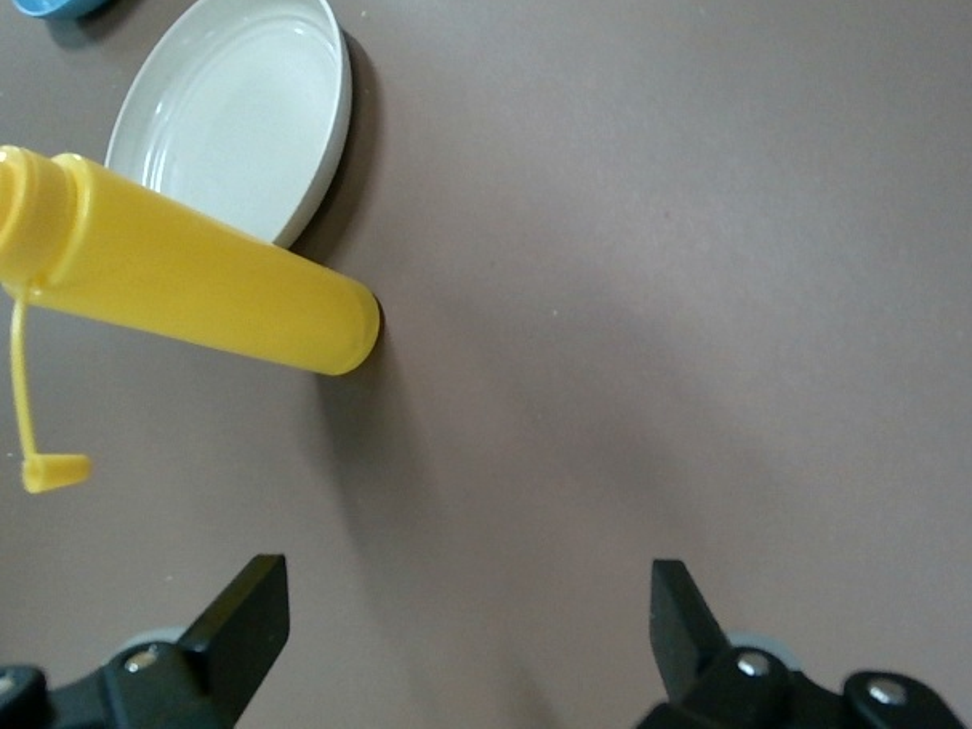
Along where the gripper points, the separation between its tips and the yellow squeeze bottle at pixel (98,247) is 25 millimeters.
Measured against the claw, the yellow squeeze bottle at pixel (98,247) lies left.
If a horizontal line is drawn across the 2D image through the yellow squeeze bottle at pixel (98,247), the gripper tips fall below it.
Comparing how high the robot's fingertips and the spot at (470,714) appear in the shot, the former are higher.
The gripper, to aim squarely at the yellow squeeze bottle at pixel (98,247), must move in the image up.
